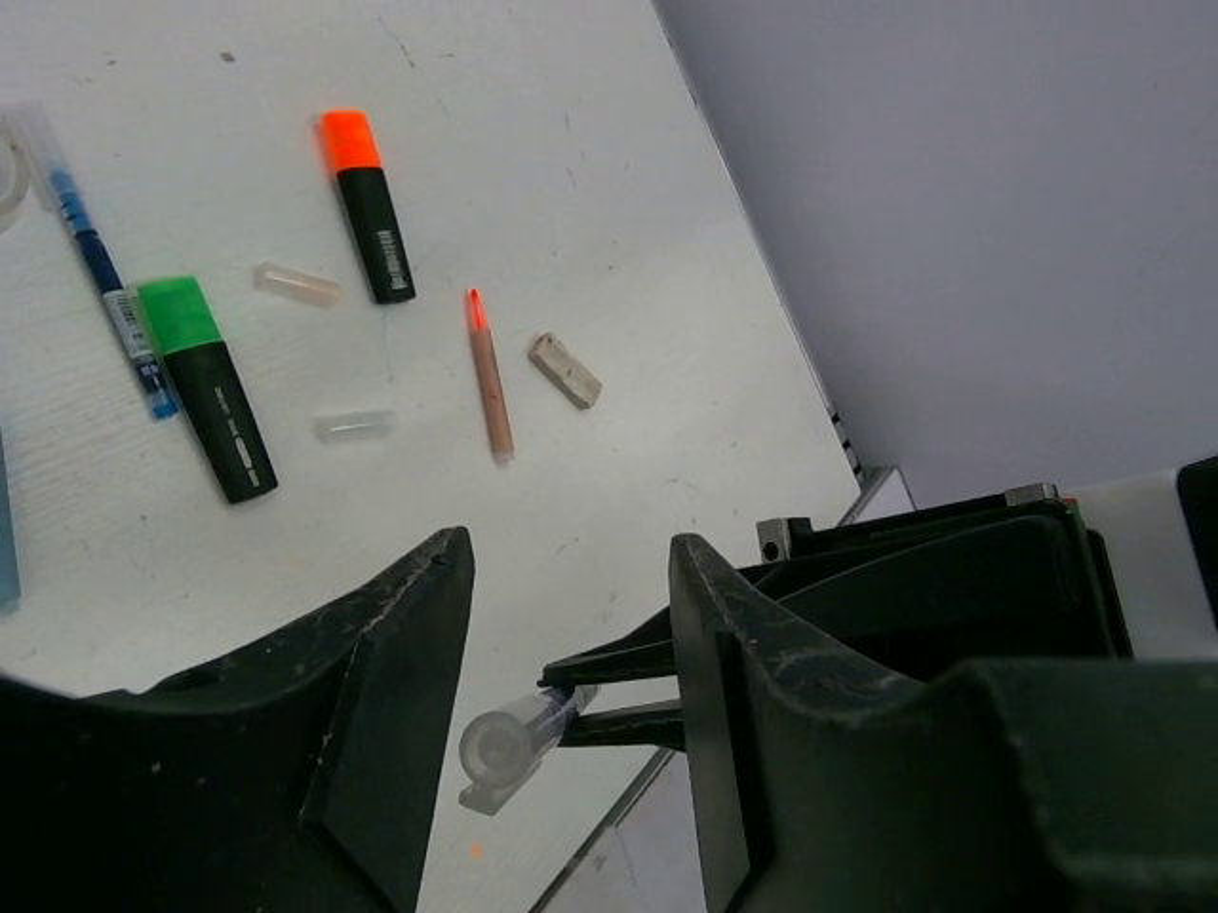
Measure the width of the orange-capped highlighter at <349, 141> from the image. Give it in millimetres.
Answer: 25
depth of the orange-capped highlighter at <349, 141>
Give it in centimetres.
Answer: 40.2
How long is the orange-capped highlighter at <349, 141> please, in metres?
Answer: 0.106
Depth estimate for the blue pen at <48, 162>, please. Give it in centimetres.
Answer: 31.9
